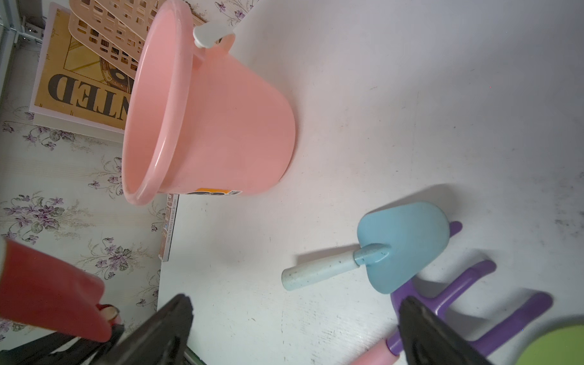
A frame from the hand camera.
Is the distance from the camera to pixel [136, 259] greater than the distance to pixel [448, 51]? Reply YES or NO.
=> YES
Compute the depth of pixel [199, 289] in camera coordinates.
=> Somewhere near 488 mm.
Let me know the depth of pixel [71, 119].
=> 490 mm or so.
Is pixel [157, 301] farther from the camera than pixel [352, 20], or is it the other way around?
=> I think pixel [157, 301].
